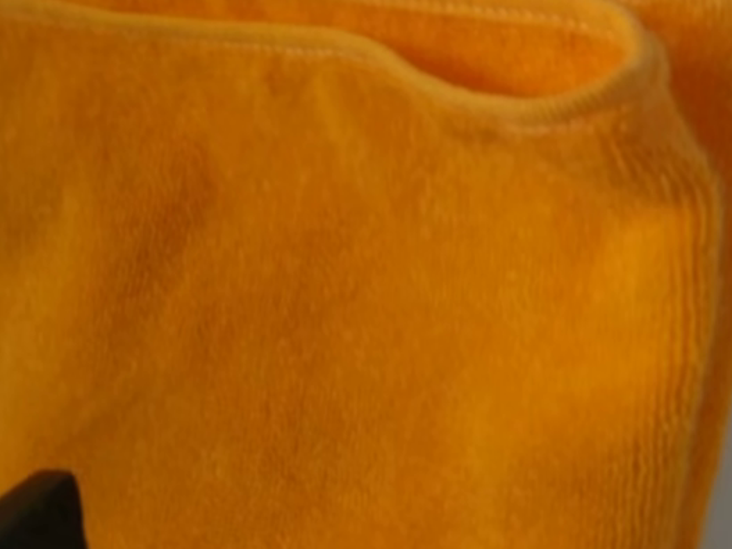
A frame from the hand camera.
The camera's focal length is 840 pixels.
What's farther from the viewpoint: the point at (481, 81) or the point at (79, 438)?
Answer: the point at (79, 438)
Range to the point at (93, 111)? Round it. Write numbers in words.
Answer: twenty centimetres
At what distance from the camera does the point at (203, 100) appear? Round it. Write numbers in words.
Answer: nineteen centimetres
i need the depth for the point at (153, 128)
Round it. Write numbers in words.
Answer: nineteen centimetres
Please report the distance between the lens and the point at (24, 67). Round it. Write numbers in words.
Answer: twenty centimetres
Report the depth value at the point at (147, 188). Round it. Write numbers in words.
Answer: twenty centimetres
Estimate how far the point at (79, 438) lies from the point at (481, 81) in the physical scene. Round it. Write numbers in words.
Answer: twelve centimetres
